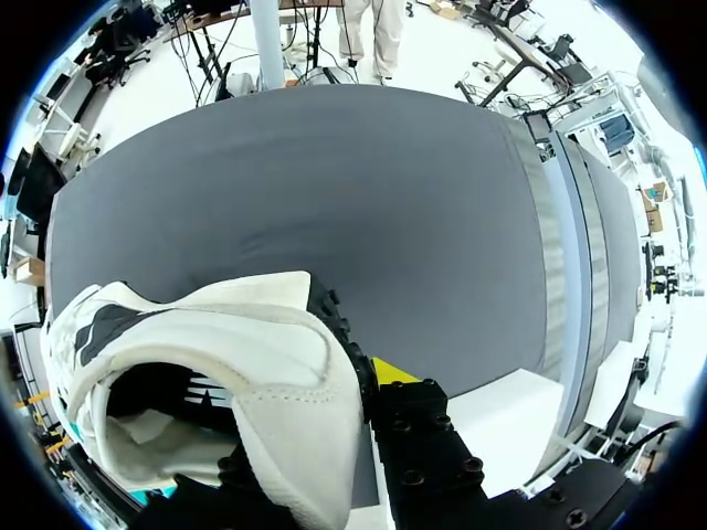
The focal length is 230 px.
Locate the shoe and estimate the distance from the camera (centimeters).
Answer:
[199, 364], 6.4 centimeters

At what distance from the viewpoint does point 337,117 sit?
379 mm

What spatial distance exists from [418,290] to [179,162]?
1.701 ft

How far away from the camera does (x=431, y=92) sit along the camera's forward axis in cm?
129.9

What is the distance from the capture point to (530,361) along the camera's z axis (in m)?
0.417

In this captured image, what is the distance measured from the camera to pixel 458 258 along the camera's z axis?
1.303 ft

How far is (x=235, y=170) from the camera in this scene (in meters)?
0.348

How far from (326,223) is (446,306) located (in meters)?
0.253

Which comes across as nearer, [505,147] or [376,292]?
[376,292]

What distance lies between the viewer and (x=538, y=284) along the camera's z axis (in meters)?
0.428

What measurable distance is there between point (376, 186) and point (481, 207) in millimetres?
225

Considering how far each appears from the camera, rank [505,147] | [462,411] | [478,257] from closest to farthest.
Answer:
1. [462,411]
2. [478,257]
3. [505,147]

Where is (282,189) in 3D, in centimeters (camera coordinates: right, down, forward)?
(-11.5, -13.4, 35.9)

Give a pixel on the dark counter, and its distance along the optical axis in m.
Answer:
(365, 188), 0.378 m

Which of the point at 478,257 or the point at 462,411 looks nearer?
the point at 462,411

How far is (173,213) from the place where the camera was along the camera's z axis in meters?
0.329

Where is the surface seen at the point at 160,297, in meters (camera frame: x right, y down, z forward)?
(-0.349, 0.050, 0.319)

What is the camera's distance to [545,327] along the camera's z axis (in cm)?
42.8

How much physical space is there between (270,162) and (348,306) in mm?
279
